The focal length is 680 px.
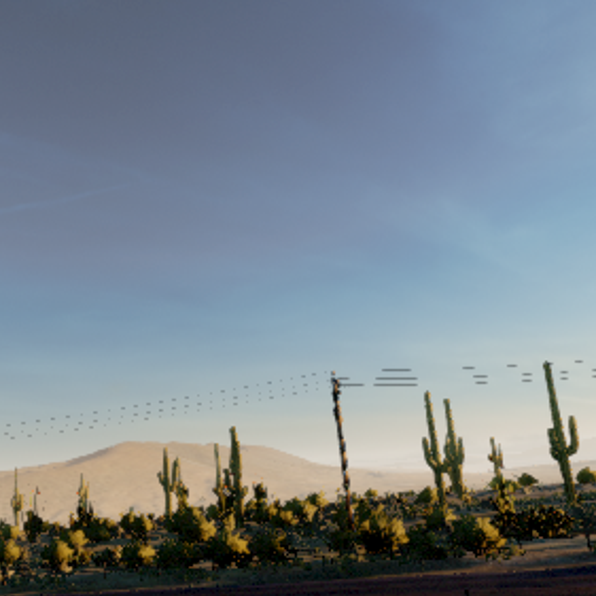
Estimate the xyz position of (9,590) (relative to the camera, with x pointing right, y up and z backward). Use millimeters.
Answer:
(-13101, -13384, -27934)

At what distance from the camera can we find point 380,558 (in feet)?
93.6

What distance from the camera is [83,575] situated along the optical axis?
31.0 meters

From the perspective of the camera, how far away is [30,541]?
202 feet

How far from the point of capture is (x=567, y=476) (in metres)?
50.2

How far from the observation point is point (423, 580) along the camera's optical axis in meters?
23.9

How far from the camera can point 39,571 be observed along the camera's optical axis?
116 ft

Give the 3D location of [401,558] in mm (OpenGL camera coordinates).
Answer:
(3910, -10790, -27905)

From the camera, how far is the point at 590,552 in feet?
90.2

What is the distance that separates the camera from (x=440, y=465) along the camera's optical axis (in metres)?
59.3

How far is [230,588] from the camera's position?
24.6 m
